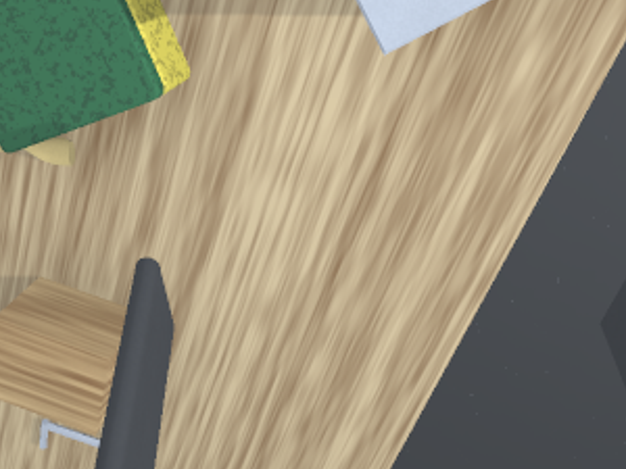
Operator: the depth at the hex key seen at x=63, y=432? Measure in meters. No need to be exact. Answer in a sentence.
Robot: The depth of the hex key seen at x=63, y=432 is 0.31 meters.
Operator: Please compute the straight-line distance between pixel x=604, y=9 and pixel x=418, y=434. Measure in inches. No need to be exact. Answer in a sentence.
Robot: A string stretched from pixel x=604, y=9 to pixel x=418, y=434 would measure 40 inches.
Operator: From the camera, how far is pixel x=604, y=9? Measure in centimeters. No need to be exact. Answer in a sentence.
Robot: From where the picture was taken, pixel x=604, y=9 is about 20 centimeters away.
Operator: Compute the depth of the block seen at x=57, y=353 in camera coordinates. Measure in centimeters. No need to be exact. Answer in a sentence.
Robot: From the lens, the block seen at x=57, y=353 is about 25 centimeters away.
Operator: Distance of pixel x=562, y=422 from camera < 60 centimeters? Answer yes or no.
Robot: No.
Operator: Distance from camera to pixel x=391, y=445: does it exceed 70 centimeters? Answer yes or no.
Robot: No.
